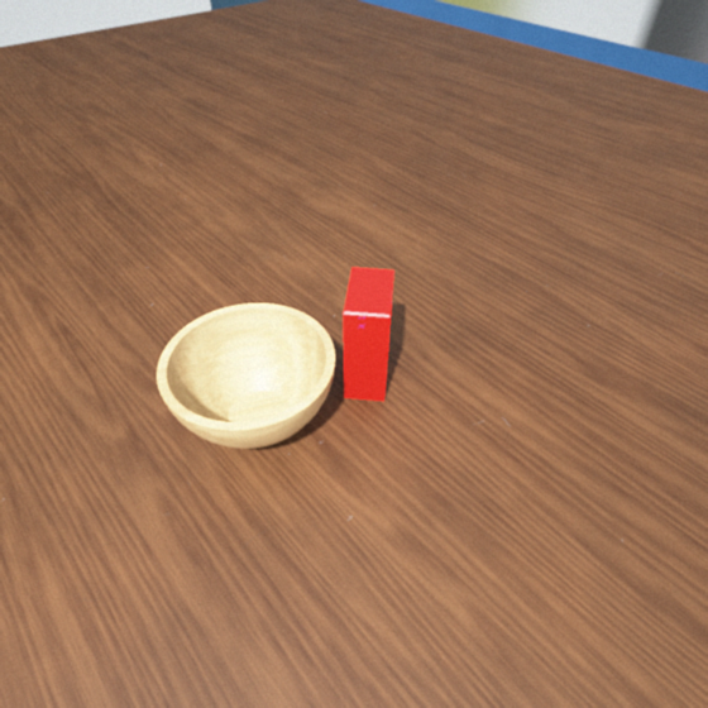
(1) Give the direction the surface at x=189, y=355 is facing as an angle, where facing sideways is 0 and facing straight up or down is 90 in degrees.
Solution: 16°
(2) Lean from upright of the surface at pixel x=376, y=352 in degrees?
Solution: 0°
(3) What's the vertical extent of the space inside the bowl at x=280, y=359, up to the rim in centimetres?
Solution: 4 cm
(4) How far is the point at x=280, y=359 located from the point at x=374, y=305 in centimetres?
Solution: 7 cm
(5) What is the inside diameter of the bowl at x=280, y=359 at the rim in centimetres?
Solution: 7 cm
